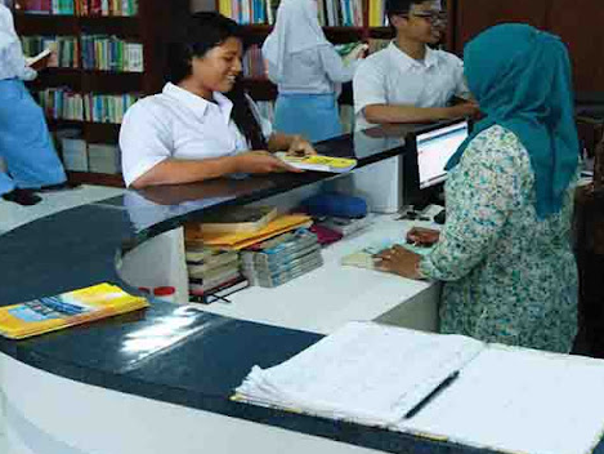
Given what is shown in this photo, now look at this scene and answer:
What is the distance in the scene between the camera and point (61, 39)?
8.46 m

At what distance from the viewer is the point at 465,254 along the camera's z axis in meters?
2.43

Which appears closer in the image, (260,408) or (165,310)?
(260,408)

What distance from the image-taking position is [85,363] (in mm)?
1754

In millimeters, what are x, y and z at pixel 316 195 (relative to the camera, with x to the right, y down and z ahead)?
(50, -111, 3522)

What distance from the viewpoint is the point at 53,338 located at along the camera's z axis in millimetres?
1873

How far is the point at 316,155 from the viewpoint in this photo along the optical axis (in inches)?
135

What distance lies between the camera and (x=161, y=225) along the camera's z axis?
2678mm

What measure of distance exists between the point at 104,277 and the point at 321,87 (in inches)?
176

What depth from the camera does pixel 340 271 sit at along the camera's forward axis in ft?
9.92

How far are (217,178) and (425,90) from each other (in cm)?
156

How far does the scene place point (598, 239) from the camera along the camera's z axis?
4052 mm

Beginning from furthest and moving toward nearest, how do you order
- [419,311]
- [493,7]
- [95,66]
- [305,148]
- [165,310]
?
[95,66], [493,7], [305,148], [419,311], [165,310]

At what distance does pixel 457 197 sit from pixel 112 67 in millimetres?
6234

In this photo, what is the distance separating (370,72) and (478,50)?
1.94 meters

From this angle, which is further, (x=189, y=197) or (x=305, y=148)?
(x=305, y=148)

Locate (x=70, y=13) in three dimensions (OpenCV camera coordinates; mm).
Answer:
(-1924, -1769, 8274)

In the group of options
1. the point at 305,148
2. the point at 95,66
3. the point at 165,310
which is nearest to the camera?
the point at 165,310

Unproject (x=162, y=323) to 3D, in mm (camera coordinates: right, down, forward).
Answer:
(-269, 185, 1939)

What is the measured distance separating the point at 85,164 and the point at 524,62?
21.4 ft

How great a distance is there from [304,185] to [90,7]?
5.50m

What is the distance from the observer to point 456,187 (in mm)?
2405
